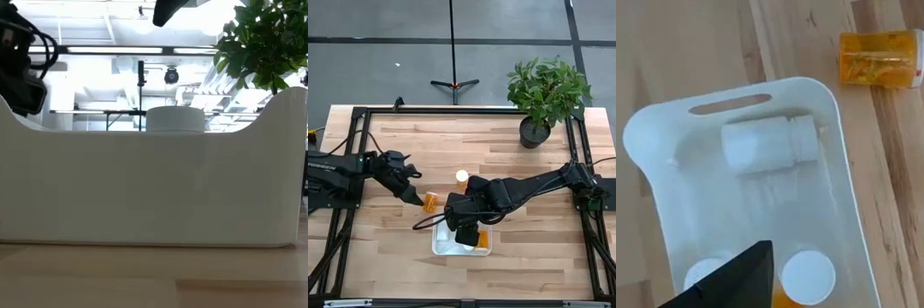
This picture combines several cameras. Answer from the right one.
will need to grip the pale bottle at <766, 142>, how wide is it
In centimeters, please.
I'd put it at 4.2 cm.
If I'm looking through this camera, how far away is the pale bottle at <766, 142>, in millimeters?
I'd estimate 271 mm.
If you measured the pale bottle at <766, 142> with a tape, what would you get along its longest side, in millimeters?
I'd say 73 mm.
